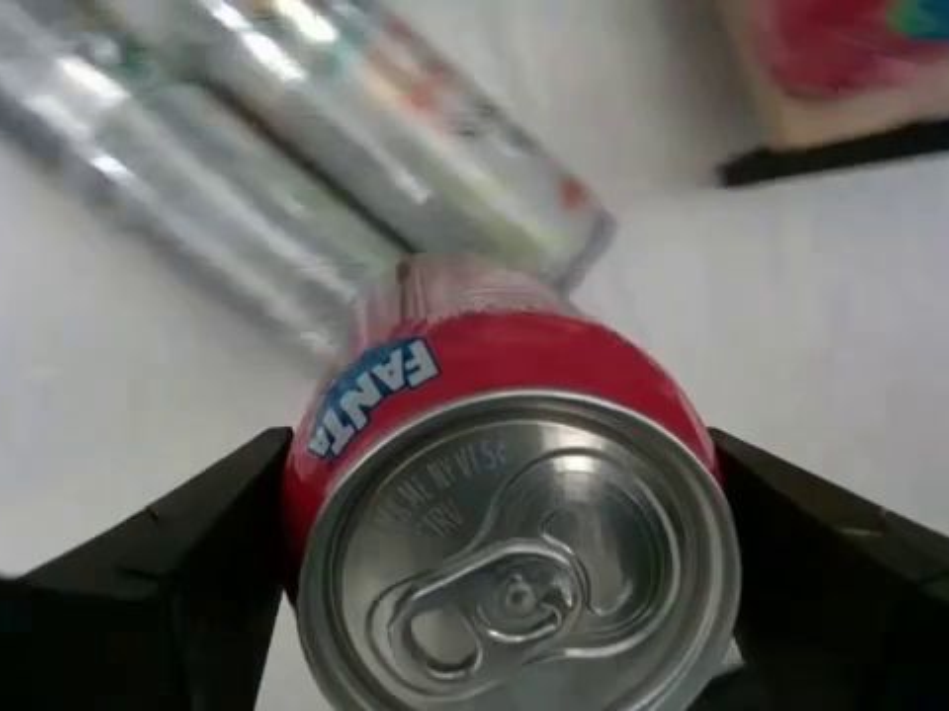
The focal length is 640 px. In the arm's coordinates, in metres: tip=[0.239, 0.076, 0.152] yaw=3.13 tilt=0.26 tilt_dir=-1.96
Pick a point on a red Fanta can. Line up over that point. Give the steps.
Red Fanta can: pixel (515, 502)
Where the gripper would land: (503, 465)
Gap right in the image ≈ -0.005 m
Gap up in the image ≈ 0.006 m (measured in the arm's xy plane; from this camera angle, the point appears below the landing spot)
Image right, in the arm's axes = (cos(yaw), sin(yaw)) = (cos(3.13), sin(3.13)) = (-1.000, 0.012)
Image up, in the arm's axes = (-sin(yaw), cos(yaw)) = (-0.012, -1.000)
Move = gap right · image right + gap up · image up = -0.005 · (-1.000, 0.012) + 0.006 · (-0.012, -1.000) = (0.005, -0.006) m
Goal = tip + move = (0.239, 0.076) + (0.005, -0.006) = (0.244, 0.070) m
Distance to move = √(0.005² + (-0.006)²) = 0.008 m
Lined up already (within 0.02 m)? 0.008 < 0.02, so yes
